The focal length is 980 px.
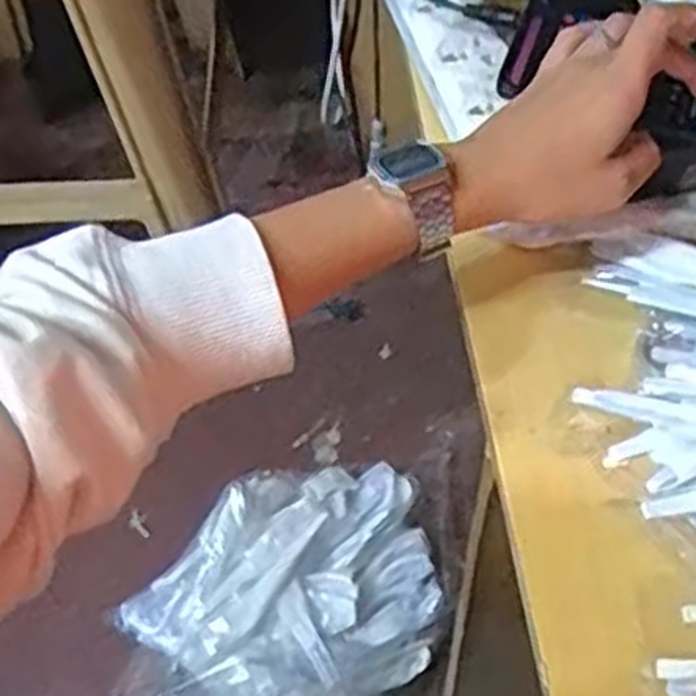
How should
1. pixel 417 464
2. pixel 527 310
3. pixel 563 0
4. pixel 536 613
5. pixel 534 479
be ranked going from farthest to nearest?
pixel 417 464, pixel 563 0, pixel 527 310, pixel 534 479, pixel 536 613

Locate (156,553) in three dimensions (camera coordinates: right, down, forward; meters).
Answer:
(-0.202, 0.219, 1.051)

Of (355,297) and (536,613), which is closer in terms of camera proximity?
(536,613)

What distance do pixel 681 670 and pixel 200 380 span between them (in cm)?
22.6

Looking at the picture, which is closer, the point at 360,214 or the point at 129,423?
the point at 129,423

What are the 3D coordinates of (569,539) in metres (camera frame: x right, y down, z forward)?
(0.103, 0.090, 0.447)

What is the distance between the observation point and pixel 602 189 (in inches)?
17.74

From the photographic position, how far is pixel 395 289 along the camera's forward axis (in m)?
1.19

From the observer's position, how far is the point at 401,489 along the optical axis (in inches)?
40.42

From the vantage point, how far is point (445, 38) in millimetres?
594

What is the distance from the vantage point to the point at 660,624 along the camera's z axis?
0.42 m

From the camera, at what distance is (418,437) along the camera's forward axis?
3.622 feet

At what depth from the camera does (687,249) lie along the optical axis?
50.8 cm

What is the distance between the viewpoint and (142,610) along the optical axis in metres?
0.97

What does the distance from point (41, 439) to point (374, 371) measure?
836mm

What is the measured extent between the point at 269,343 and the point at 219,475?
2.313ft

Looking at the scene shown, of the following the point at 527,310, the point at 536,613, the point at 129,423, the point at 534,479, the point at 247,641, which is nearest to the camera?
the point at 129,423

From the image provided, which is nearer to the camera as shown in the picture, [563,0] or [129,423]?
[129,423]

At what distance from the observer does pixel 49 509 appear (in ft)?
1.11

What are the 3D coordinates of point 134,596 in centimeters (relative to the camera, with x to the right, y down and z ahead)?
(-21.4, 25.0, 99.9)

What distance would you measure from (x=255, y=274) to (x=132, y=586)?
0.72m

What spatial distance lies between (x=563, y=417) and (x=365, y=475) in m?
0.58

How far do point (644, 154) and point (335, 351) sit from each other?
2.410ft
